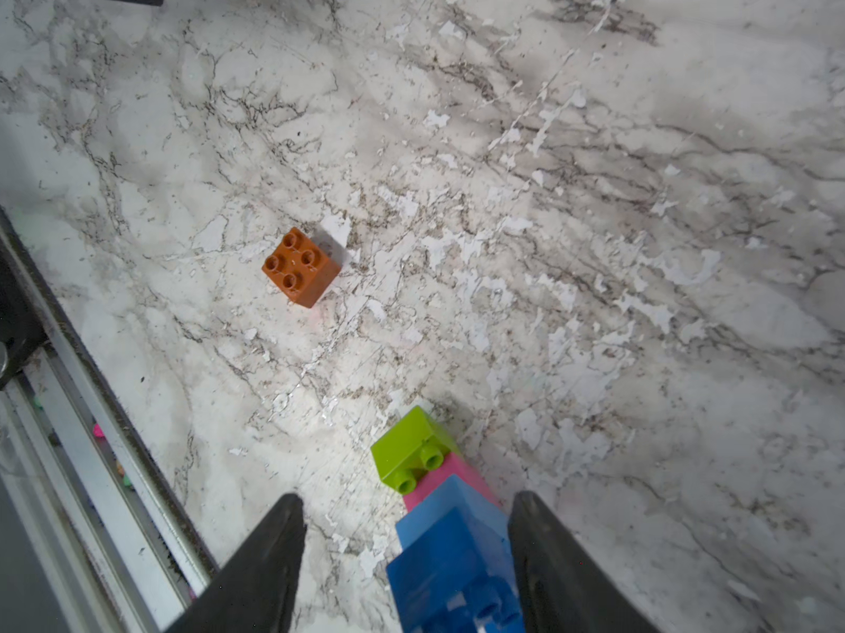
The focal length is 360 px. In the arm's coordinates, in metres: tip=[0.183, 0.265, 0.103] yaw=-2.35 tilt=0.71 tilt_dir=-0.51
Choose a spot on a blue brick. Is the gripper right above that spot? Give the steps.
Blue brick: pixel (453, 554)
Spot straight below the gripper: (433, 469)
Gap right in the picture ≈ 0.012 m
Gap up in the picture ≈ -0.015 m
Picture right, in the arm's axes = (cos(yaw), sin(yaw)) = (cos(-2.35), sin(-2.35)) = (-0.703, -0.711)
Picture up, in the arm's axes = (-sin(yaw), cos(yaw)) = (0.711, -0.703)
Move = gap right × picture right + gap up × picture up = 0.012 × (-0.703, -0.711) + (-0.015) × (0.711, -0.703) = (-0.019, 0.002) m
Target = tip + move = (0.183, 0.265) + (-0.019, 0.002) = (0.164, 0.267) m
Length of the move = √((-0.019)² + 0.002²) = 0.019 m
Lined up (within 0.02 m)? 0.019 < 0.02, so yes
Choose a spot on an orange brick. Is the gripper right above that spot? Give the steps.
Orange brick: pixel (302, 266)
Spot straight below the gripper: (433, 469)
Gap right in the picture ≈ -0.076 m
Gap up in the picture ≈ 0.098 m
Picture right, in the arm's axes = (cos(yaw), sin(yaw)) = (cos(-2.35), sin(-2.35)) = (-0.703, -0.711)
Picture up, in the arm's axes = (-sin(yaw), cos(yaw)) = (0.711, -0.703)
Move = gap right × picture right + gap up × picture up = -0.076 × (-0.703, -0.711) + 0.098 × (0.711, -0.703) = (0.123, -0.015) m
Target = tip + move = (0.183, 0.265) + (0.123, -0.015) = (0.306, 0.250) m
Length of the move = √(0.123² + (-0.015)²) = 0.124 m
Lined up (within 0.02 m)? 0.124 ≥ 0.02, so no
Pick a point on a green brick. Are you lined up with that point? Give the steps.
Green brick: pixel (412, 438)
Spot straight below the gripper: (433, 469)
Gap right in the picture ≈ -0.010 m
Gap up in the picture ≈ 0.013 m
Picture right, in the arm's axes = (cos(yaw), sin(yaw)) = (cos(-2.35), sin(-2.35)) = (-0.703, -0.711)
Picture up, in the arm's axes = (-sin(yaw), cos(yaw)) = (0.711, -0.703)
Move = gap right × picture right + gap up × picture up = -0.010 × (-0.703, -0.711) + 0.013 × (0.711, -0.703) = (0.016, -0.002) m
Target = tip + move = (0.183, 0.265) + (0.016, -0.002) = (0.199, 0.263) m
Length of the move = √(0.016² + (-0.002)²) = 0.016 m
Lined up (within 0.02 m)? 0.016 < 0.02, so yes
